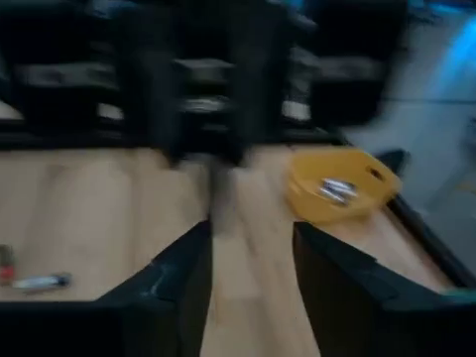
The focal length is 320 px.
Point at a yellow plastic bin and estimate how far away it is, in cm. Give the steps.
Location: (346, 164)
Edge pixels: (287, 191), (396, 176)
Apparent size = sqrt((396 - 287)^2 + (191 - 176)^2) = 110 px
Actual size ≈ 16.6 cm
Depth = focal length * actual size / apparent size = 320 * 16.6 / 110 = 48.3 cm
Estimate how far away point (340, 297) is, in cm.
7.1
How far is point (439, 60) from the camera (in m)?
4.250
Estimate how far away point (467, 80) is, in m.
3.758
